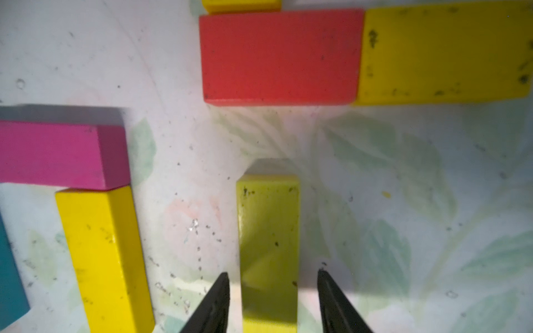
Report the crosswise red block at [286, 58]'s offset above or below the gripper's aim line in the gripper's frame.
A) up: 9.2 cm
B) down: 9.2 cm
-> A) up: 9.2 cm
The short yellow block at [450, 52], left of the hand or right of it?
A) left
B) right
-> B) right
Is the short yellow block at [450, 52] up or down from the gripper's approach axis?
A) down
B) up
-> B) up
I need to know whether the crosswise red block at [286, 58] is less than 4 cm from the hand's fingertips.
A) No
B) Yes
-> A) No
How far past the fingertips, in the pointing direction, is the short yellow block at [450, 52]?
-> 1.4 cm
